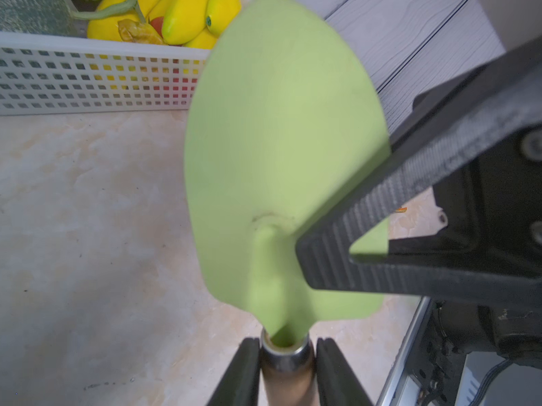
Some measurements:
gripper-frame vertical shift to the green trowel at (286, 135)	up by 0.078 m
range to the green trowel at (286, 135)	0.059 m
